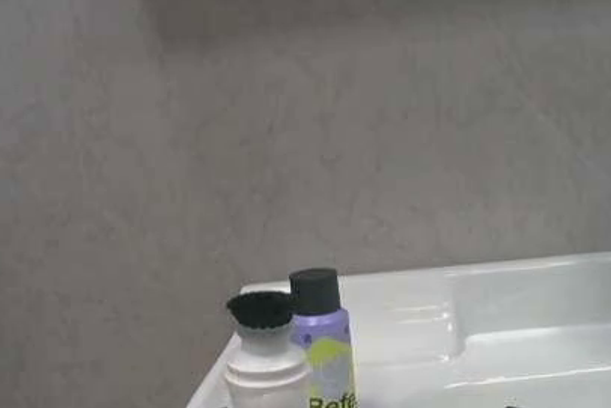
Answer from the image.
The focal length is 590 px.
(1) Camera distance of the purple bottle?
Solution: I'd estimate 0.411 meters.
(2) The black cap, length end to end?
Solution: 0.028 meters, roughly.
(3) Can you tell how far the black cap is from the camera?
Solution: Roughly 0.265 meters from the viewpoint.
